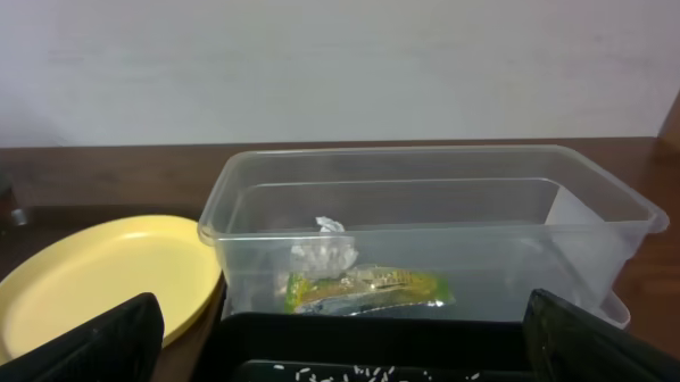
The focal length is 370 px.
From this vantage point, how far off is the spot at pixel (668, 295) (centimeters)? 32.3 cm from the camera.
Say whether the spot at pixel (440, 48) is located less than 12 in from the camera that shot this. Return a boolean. false
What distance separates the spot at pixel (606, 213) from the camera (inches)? 11.4 in or so.
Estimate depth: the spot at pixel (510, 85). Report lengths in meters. It's 0.585 m away.
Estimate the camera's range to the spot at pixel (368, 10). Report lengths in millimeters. I'd say 524 mm.
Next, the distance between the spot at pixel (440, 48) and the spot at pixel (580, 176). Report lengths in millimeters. Looks like 312 mm.
